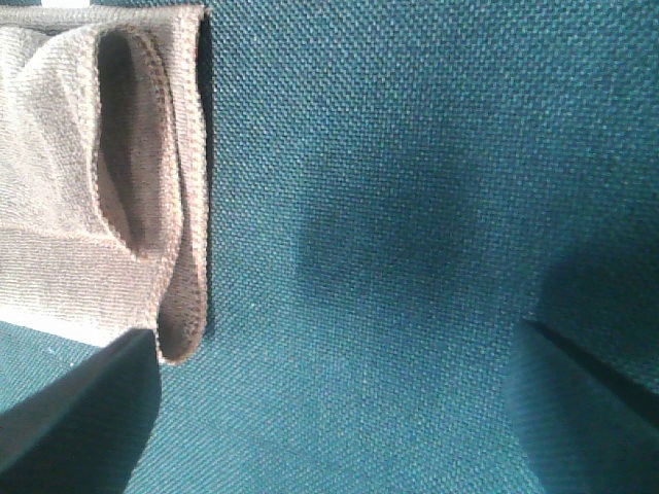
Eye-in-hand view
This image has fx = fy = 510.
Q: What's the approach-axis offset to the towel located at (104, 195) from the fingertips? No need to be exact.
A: 0.04 metres
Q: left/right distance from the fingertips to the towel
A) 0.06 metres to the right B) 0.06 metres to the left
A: B) 0.06 metres to the left
